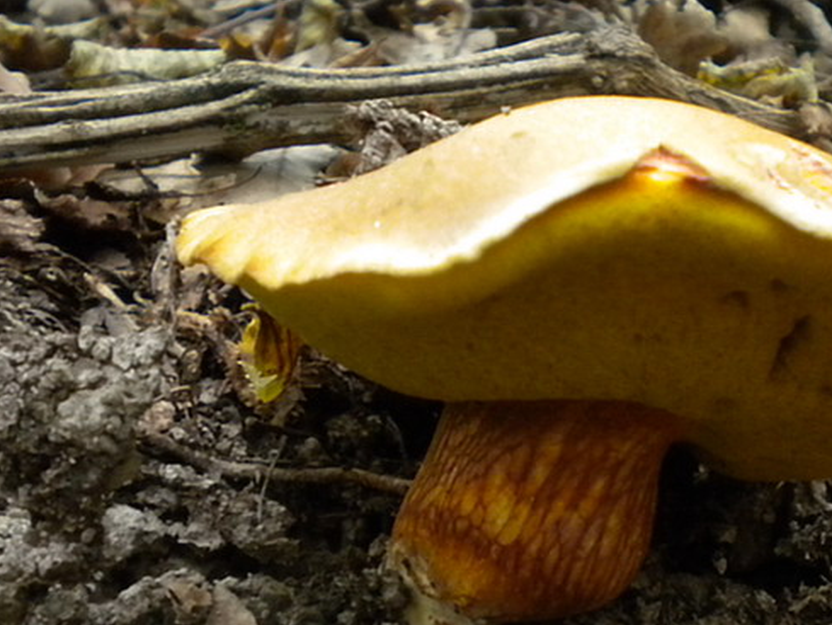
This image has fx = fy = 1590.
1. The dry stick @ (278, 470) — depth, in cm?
24.9 cm
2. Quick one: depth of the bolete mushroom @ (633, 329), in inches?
7.6 in
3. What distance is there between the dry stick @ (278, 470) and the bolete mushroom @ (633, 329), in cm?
8.0 cm
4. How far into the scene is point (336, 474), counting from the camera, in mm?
250 mm
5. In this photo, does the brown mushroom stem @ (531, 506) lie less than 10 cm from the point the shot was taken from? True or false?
False
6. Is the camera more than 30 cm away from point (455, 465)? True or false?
False
